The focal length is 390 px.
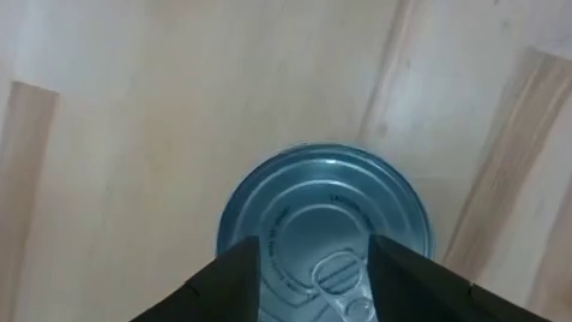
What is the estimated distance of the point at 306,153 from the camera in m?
0.154

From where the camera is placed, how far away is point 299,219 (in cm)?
15.3

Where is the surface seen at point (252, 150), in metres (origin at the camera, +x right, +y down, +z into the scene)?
(-0.016, -0.005, 0.182)

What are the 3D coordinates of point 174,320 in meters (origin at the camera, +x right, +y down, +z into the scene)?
(-0.017, 0.025, 0.059)

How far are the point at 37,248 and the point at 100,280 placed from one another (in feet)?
0.115

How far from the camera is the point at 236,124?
182 mm

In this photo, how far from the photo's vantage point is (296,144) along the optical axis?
18.2 cm

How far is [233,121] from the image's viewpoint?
182 millimetres

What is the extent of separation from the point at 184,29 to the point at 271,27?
40 mm

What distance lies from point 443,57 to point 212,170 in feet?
0.384

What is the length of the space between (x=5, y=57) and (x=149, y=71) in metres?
0.069

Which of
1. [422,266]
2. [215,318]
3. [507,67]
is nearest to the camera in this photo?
[215,318]

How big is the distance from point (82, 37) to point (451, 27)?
0.552 ft

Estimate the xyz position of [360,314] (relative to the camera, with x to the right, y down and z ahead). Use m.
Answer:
(0.030, 0.062, 0.154)

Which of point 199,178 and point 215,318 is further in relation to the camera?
point 199,178

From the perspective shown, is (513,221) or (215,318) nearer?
(215,318)

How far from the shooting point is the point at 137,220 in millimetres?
186

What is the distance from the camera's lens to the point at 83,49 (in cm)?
18.1

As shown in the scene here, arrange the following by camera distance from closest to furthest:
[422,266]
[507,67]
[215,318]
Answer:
[215,318], [422,266], [507,67]

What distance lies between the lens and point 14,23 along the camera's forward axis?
181mm

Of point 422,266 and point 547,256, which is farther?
point 547,256

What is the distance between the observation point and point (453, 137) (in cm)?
18.0

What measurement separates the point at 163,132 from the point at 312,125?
2.75 inches
